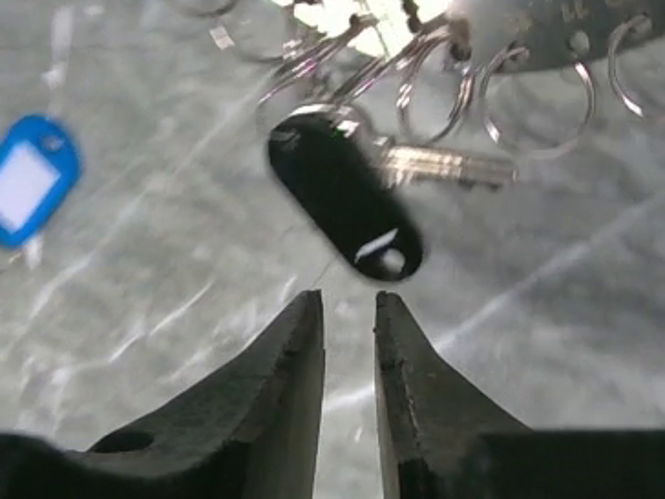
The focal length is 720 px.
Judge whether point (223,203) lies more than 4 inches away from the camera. yes
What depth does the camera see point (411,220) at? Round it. about 17 centimetres
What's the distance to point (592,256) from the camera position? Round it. about 16 centimetres
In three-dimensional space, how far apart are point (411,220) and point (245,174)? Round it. about 4 centimetres
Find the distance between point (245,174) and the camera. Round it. about 18 centimetres
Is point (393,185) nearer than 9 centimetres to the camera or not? no
